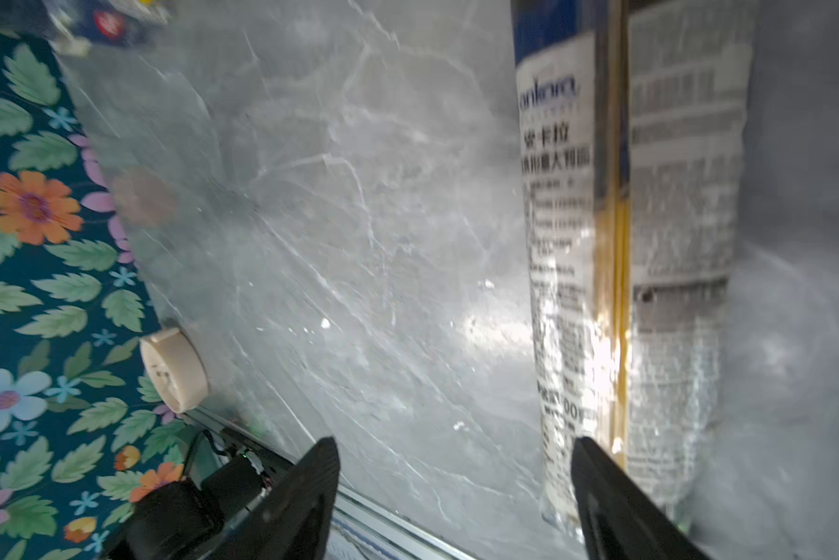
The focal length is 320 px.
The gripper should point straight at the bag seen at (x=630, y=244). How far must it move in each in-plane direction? 6.6 centimetres to the right; 4.4 centimetres up
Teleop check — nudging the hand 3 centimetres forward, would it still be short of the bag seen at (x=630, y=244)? yes
